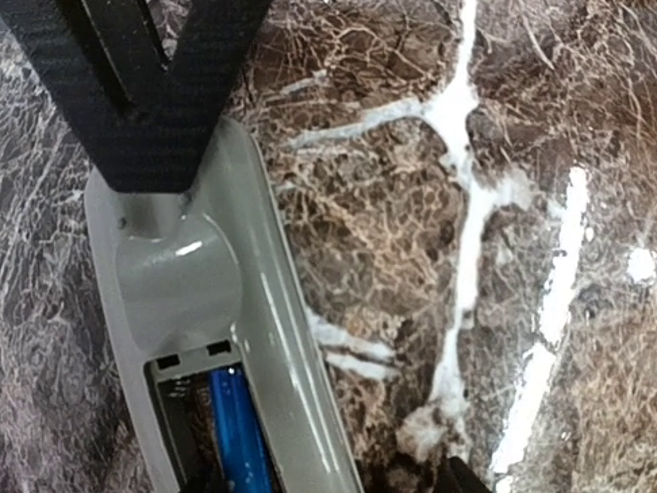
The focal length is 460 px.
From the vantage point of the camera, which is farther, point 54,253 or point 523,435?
point 54,253

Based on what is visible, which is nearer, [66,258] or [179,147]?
[179,147]

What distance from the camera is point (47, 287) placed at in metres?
0.126

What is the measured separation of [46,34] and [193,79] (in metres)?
0.023

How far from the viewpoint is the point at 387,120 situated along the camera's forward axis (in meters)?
0.120

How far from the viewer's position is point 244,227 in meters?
0.099

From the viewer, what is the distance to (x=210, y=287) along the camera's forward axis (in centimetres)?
9.7

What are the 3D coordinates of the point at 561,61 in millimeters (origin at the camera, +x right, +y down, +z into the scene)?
(68, -53, 116)

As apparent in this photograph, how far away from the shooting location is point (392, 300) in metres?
0.113

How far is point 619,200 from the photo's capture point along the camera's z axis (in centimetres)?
10.8

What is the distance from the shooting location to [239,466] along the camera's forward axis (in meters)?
0.091

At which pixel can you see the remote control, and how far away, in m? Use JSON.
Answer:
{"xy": [173, 277], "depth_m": 0.098}

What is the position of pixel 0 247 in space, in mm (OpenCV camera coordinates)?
(-112, 1, 131)

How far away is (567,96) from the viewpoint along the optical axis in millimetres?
114

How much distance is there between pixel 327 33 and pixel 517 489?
0.136 m

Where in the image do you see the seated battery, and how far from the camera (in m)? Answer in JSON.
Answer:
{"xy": [241, 458], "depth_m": 0.092}

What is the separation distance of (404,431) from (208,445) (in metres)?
0.048

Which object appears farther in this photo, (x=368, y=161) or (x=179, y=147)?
(x=368, y=161)

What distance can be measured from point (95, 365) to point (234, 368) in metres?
0.054
